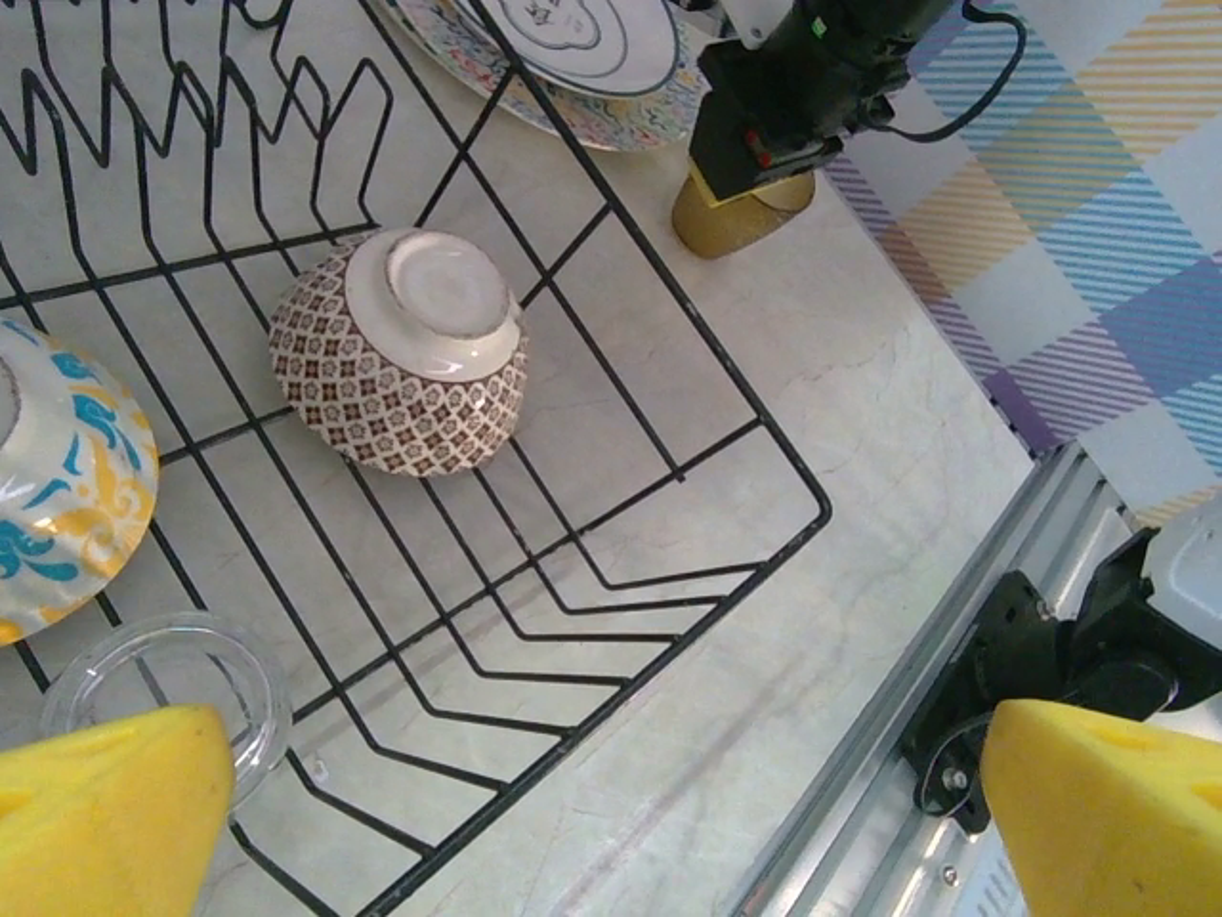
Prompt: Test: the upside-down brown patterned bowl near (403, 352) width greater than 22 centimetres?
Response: no

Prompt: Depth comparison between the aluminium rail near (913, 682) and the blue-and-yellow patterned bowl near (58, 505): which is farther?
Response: The aluminium rail is the more distant one.

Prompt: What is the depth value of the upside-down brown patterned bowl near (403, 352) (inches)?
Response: It's roughly 11.4 inches from the lens.

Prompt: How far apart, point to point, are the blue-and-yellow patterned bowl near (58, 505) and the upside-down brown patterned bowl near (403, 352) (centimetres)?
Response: Roughly 12.2 centimetres in a straight line.

